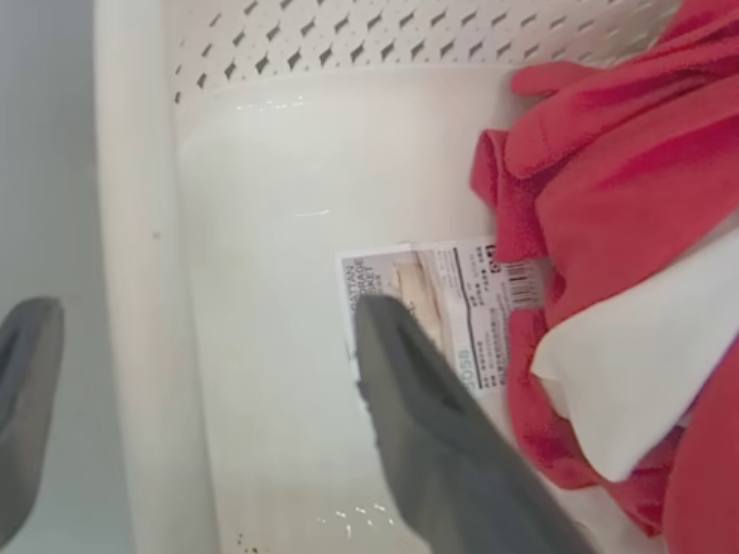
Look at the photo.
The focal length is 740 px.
The real-world distance between pixel x=270, y=50 and pixel x=499, y=78 is approximately 102 millimeters.
The depth at pixel x=649, y=445 is 243 millimeters.
In this image, the depth of pixel x=270, y=50 is roughly 232 millimeters.
